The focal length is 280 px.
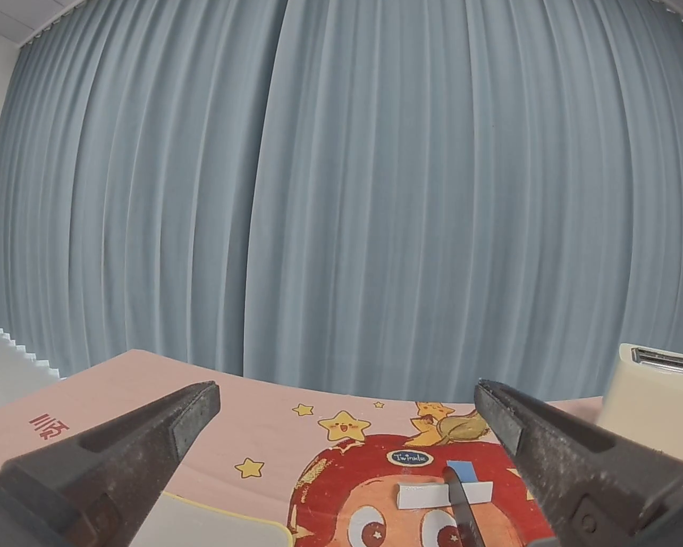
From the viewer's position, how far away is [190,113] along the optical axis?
1021mm

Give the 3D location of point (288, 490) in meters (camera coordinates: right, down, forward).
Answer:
(-0.063, 0.265, 0.288)

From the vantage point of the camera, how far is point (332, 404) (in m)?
0.497

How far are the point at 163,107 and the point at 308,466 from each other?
1494 millimetres

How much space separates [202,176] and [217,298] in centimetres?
50.2

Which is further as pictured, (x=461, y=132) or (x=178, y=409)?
(x=461, y=132)

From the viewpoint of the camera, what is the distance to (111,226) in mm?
1126

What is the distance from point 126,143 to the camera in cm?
107.4

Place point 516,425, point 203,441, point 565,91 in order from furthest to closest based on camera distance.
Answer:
point 565,91 > point 203,441 > point 516,425

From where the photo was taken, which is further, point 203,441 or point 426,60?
point 426,60

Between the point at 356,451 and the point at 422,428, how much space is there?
5.13 inches

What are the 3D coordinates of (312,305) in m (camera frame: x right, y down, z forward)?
(-0.109, 0.121, 1.040)

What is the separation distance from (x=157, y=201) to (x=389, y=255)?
1.030m

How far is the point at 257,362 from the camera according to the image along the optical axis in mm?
1055

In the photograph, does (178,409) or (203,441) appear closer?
(178,409)

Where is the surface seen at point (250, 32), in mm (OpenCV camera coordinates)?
(-410, -1072, 945)

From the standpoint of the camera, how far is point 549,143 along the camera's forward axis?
0.876 m

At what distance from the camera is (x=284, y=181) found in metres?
1.011

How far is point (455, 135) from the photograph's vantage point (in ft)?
3.018

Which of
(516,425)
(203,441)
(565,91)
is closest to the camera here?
(516,425)

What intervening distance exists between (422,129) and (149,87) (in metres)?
1.301

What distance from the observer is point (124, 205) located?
43.77 inches

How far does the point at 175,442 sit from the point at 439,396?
1139 mm
